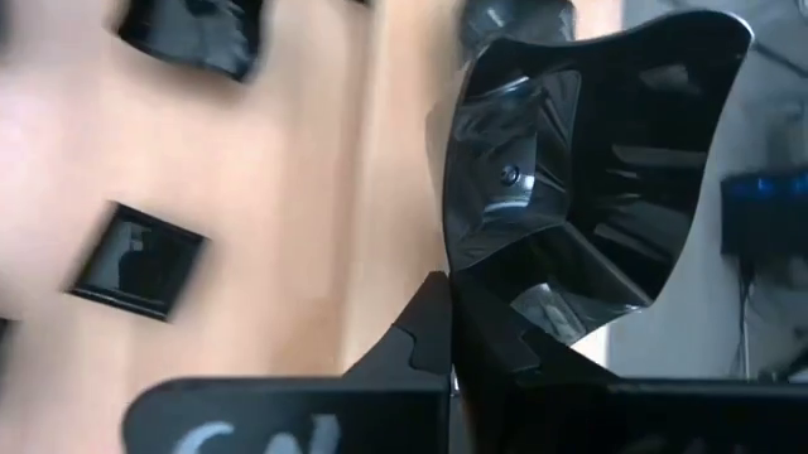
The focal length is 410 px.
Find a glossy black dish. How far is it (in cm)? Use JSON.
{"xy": [139, 265], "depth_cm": 27.6}
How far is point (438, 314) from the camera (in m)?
0.078
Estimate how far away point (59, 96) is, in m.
0.262
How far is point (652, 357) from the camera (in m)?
2.033
